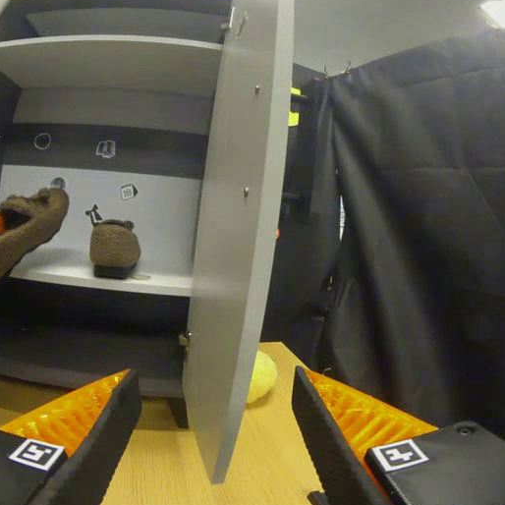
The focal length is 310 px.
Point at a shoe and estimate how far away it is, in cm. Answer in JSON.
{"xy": [114, 240], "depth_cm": 43.9}
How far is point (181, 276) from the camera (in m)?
0.53
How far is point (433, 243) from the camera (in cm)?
77.3
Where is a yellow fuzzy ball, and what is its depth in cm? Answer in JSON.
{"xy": [262, 370], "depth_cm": 70.9}
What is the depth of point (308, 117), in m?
1.21
